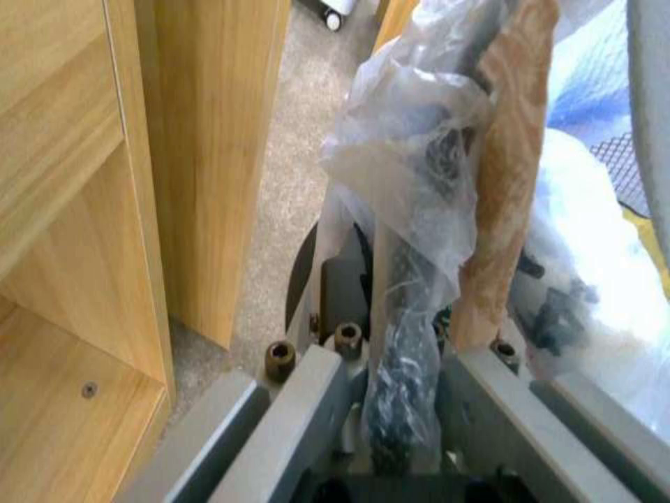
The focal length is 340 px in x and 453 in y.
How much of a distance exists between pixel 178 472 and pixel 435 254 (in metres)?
0.074

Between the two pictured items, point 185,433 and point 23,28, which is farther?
point 23,28

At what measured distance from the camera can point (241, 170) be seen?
1.004 feet

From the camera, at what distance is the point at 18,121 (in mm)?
114

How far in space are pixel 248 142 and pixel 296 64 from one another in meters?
0.761

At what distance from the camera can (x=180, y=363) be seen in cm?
51.8

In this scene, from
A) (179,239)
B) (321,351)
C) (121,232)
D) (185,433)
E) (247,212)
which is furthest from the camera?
(179,239)

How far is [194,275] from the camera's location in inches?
17.22

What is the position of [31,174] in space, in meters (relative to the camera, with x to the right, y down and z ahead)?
(-0.113, -0.023, 0.126)

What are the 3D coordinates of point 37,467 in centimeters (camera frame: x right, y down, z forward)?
(-30.1, 16.2, 34.1)

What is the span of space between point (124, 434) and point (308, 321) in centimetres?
35.6

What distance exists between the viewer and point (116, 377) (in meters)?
0.397

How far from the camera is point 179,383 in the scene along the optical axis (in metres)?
0.508

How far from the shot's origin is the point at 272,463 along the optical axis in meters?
0.066

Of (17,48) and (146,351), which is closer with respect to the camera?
(17,48)

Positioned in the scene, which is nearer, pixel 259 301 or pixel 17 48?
pixel 17 48

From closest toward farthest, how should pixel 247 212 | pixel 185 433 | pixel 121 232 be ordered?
pixel 185 433, pixel 121 232, pixel 247 212

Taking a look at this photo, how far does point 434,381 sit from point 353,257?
0.144 feet

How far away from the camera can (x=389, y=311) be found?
0.323ft

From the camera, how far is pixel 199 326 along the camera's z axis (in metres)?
0.524

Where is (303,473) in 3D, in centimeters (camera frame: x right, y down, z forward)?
(-0.7, 3.5, 7.3)

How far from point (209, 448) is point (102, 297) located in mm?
302
